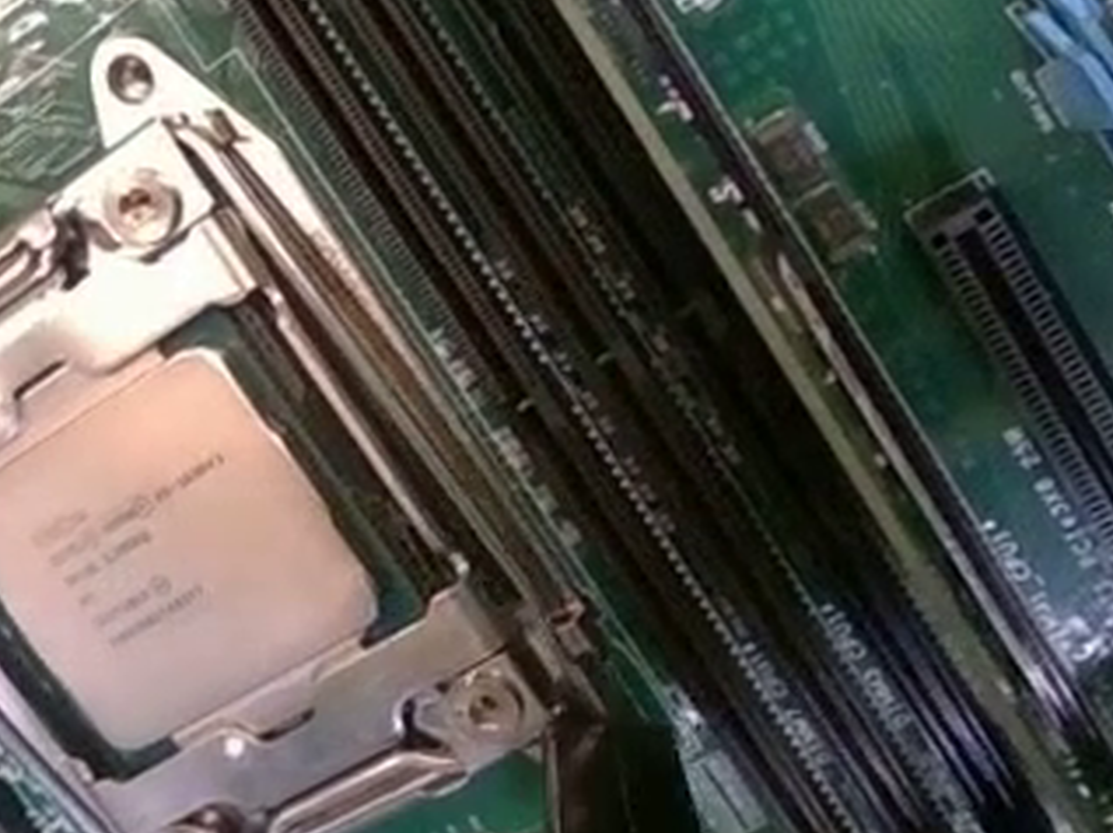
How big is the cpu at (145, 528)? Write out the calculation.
Physical size ≈ 3.9 cm
Endpoints: (70, 416), (253, 690)
Apparent size = sqrt((253 - 70)^2 + (690 - 416)^2) = 329 px
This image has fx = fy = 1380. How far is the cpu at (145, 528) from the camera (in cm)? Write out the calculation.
Distance = focal length * physical size / apparent size = 1380 * 3.9 / 329 = 16.4 cm
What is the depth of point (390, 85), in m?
0.146
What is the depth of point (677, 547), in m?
0.156
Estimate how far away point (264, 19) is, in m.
0.144
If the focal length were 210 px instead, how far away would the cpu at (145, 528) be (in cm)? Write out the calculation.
Distance = focal length * physical size / apparent size = 210 * 3.9 / 329 = 2.5 cm
